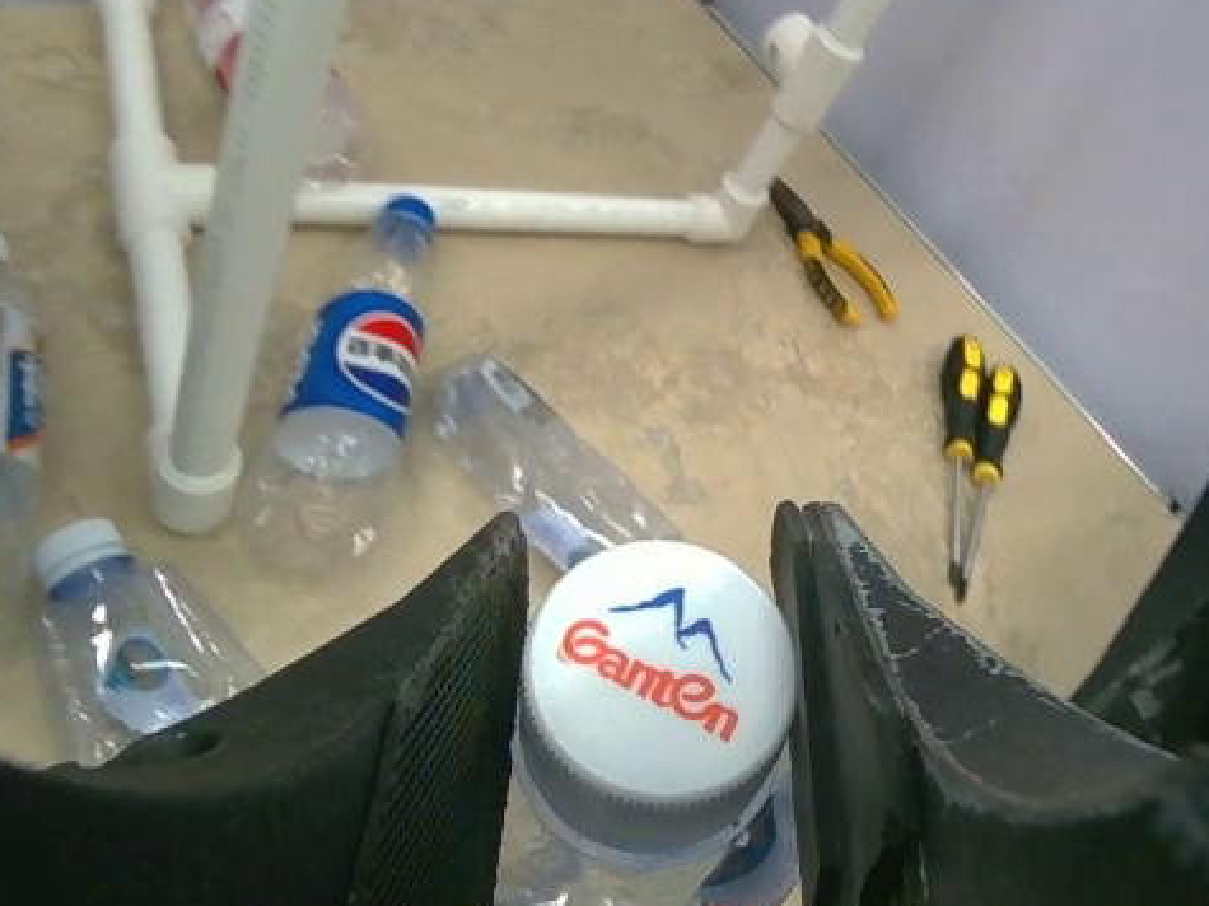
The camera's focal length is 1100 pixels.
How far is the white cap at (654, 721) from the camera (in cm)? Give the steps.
Physical size: about 3.2 cm
Endpoints: (642, 857), (672, 543)
Size in pixels = sqrt((672 - 642)^2 + (857 - 543)^2) = 315 px
Distance from the camera = focal length * physical size / size in pixels = 1100 * 3.2 / 315 = 11.2 cm
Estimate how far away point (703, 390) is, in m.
0.68
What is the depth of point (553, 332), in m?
0.66
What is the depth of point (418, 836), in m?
0.08
